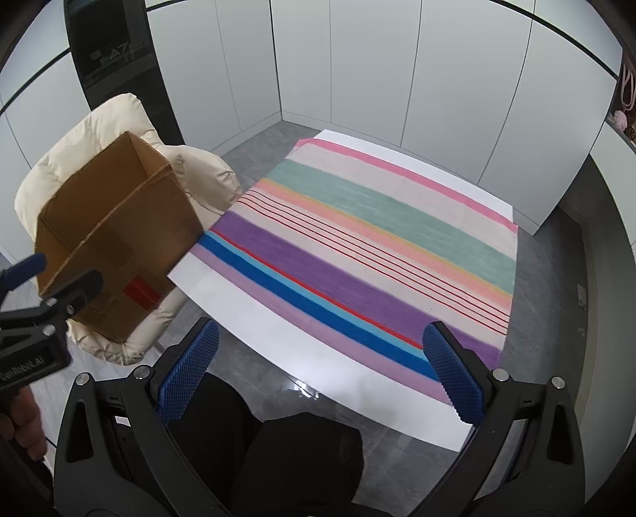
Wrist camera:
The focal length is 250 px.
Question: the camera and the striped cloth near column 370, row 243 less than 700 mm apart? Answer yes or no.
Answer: yes

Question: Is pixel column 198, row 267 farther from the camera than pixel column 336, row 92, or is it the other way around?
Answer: pixel column 336, row 92

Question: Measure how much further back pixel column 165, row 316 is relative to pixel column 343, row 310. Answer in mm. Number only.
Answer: 65

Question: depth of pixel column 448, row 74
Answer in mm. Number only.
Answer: 749

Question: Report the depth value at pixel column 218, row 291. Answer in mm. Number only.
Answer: 360

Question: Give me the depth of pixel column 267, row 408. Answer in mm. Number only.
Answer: 624

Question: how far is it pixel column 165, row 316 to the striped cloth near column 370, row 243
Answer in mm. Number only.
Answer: 416

